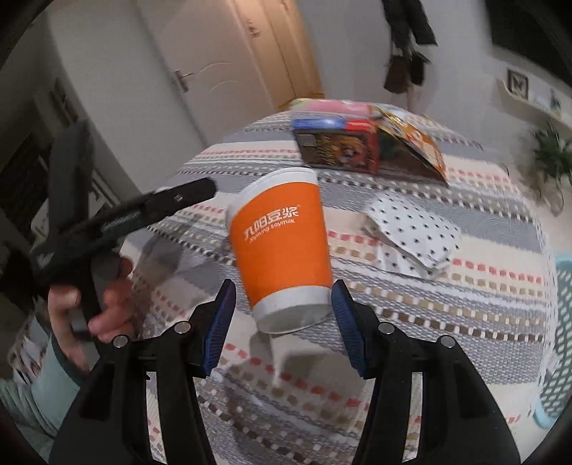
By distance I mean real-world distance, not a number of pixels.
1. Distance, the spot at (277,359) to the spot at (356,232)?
12.3 centimetres
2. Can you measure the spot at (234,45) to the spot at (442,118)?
186.3 centimetres
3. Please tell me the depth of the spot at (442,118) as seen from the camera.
114.0 centimetres
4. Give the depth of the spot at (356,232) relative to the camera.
18.7 centimetres
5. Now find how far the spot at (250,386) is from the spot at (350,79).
180.2 centimetres
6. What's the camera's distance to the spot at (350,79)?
131.4 centimetres
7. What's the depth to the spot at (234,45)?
143.9 centimetres
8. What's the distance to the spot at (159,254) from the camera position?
24.9 centimetres
